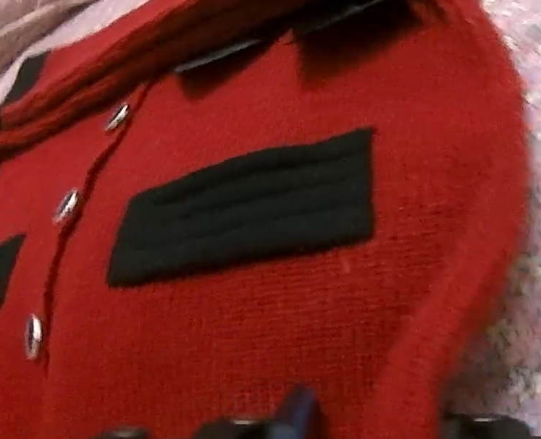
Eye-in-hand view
Guess how far the cardigan at pixel column 243, row 327 is from the lens.
[A] 170 mm
[B] 102 mm
-> [A] 170 mm
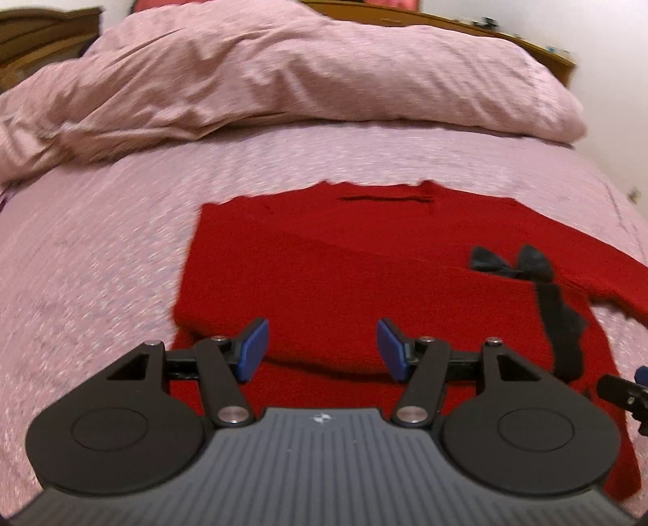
Guess how far the red knit sweater at pixel column 364, row 263 is from the lens.
[A] 274 mm
[B] 538 mm
-> [A] 274 mm
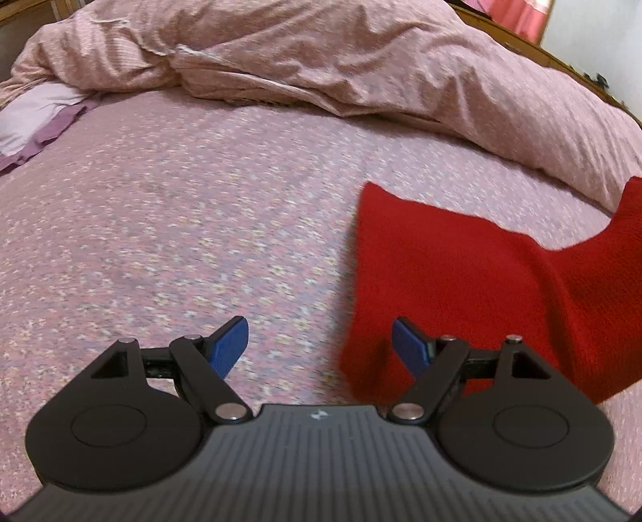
Guess how far the bed at pixel column 200, row 209 is from the lens.
[A] 75 mm
[B] 287 mm
[C] 562 mm
[D] 147 mm
-> [B] 287 mm
